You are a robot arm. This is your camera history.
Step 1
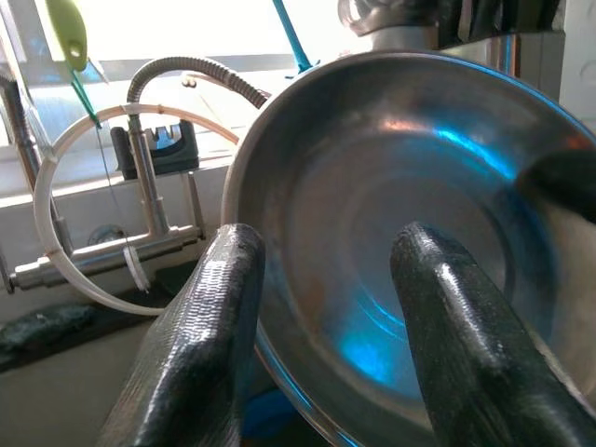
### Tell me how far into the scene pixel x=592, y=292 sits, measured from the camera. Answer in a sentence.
Looking through the camera, pixel x=592, y=292 is about 16.7 cm away.

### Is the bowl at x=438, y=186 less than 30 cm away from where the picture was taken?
Yes

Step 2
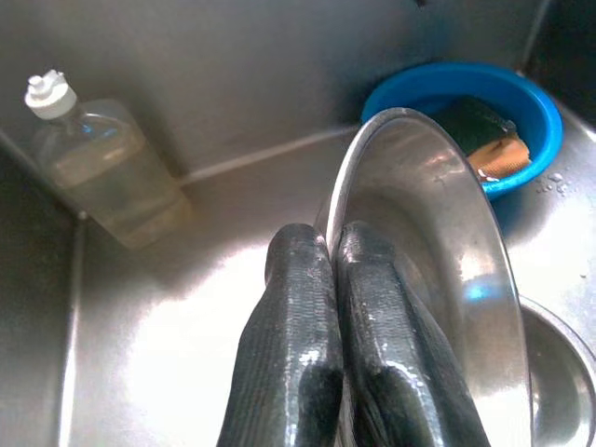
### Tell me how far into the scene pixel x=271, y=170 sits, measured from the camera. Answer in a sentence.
Pixel x=271, y=170 has a depth from the camera of 39.5 cm.

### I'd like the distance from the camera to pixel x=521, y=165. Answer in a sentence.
The image puts pixel x=521, y=165 at a depth of 31.3 cm.

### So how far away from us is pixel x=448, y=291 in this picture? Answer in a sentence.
Pixel x=448, y=291 lies at roughly 19.7 cm from the camera.

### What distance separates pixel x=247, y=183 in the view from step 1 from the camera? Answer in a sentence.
The distance between the lens and pixel x=247, y=183 in the view from step 1 is 14.7 cm.

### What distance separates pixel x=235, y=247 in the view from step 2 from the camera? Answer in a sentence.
The camera depth at pixel x=235, y=247 in the view from step 2 is 34.9 cm.

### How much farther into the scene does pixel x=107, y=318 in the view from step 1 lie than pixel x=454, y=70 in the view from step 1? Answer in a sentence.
Subtracting the depth of pixel x=454, y=70 in the view from step 1 from that of pixel x=107, y=318 in the view from step 1 gives 20.2 cm.

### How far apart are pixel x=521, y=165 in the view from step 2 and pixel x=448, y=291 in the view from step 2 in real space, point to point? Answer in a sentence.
The distance separating pixel x=521, y=165 in the view from step 2 and pixel x=448, y=291 in the view from step 2 is roughly 18.1 cm.

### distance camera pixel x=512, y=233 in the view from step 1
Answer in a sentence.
The estimated depth of pixel x=512, y=233 in the view from step 1 from the camera is 19.1 cm.

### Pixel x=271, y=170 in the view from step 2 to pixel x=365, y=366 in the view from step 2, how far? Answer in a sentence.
The distance of pixel x=271, y=170 in the view from step 2 from pixel x=365, y=366 in the view from step 2 is about 34.8 cm.

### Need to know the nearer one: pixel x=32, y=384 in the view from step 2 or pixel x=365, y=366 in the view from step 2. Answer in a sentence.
Of pixel x=32, y=384 in the view from step 2 and pixel x=365, y=366 in the view from step 2, the camera is closer to pixel x=365, y=366 in the view from step 2.

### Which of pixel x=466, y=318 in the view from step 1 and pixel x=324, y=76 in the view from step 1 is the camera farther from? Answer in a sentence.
As for pixel x=466, y=318 in the view from step 1 and pixel x=324, y=76 in the view from step 1, the farther away is pixel x=324, y=76 in the view from step 1.

